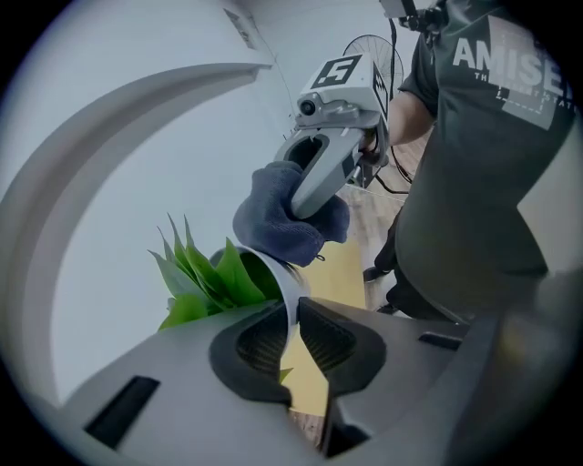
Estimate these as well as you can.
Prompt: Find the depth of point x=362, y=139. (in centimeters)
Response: 11.0 centimeters.

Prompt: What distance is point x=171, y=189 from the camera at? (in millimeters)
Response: 421 millimeters.

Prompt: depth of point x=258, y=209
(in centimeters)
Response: 11.1 centimeters.

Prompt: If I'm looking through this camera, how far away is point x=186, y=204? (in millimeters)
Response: 484 millimeters.

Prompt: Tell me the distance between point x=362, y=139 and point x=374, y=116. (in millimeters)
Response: 30 millimeters.

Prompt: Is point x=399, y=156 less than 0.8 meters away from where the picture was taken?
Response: Nope.

